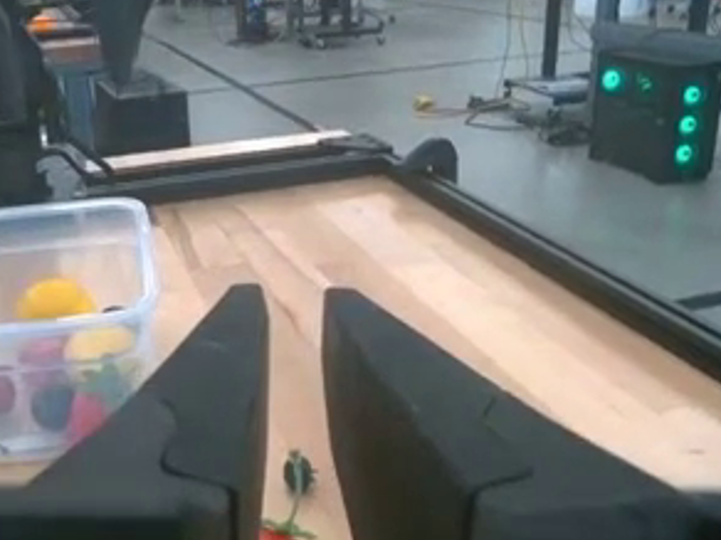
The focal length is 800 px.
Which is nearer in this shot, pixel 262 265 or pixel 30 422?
pixel 30 422

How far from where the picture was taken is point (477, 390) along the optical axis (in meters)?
0.080

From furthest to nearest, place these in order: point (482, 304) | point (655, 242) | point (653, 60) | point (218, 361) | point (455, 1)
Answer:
point (455, 1) > point (653, 60) > point (655, 242) > point (482, 304) > point (218, 361)

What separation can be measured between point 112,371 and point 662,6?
389.4 cm

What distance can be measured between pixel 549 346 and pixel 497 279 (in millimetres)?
98

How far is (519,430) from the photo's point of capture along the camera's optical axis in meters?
0.073

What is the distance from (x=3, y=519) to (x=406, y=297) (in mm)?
544

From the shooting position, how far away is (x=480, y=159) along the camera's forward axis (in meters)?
3.862

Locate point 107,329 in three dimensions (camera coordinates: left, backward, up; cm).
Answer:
(11.7, -36.1, -2.8)

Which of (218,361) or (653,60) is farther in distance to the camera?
(653,60)

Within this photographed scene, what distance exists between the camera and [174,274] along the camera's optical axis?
0.603 meters

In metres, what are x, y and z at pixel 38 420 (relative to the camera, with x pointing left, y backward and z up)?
(0.157, -0.378, -0.074)

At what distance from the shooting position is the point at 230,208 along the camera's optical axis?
29.14 inches

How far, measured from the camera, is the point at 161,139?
230.2cm

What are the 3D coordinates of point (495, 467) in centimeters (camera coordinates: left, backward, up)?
(-1.0, -6.7, -1.5)

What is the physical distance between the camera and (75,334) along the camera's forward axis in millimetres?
358

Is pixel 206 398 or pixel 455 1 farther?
pixel 455 1

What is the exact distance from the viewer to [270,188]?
2.583 feet

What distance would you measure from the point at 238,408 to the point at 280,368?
0.421m

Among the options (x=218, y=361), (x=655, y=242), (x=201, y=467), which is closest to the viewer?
(x=201, y=467)

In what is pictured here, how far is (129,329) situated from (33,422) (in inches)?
2.87

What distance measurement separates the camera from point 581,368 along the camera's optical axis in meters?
0.496

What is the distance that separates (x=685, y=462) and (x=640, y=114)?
11.118 ft
